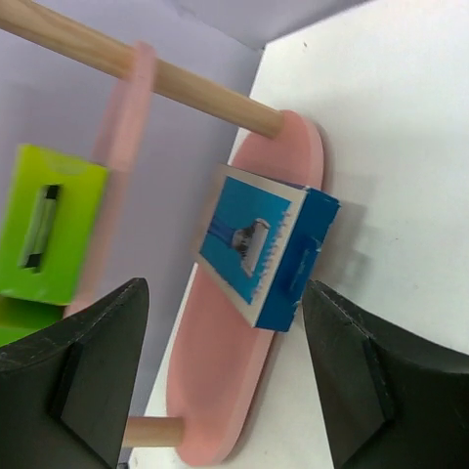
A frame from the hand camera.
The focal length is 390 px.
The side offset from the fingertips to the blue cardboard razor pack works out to 34 mm right.
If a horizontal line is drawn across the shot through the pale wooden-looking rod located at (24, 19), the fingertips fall below it.
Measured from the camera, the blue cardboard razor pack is 321 mm away.
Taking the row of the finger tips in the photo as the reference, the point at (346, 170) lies above it.
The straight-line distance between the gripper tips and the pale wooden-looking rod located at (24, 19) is 277 mm.
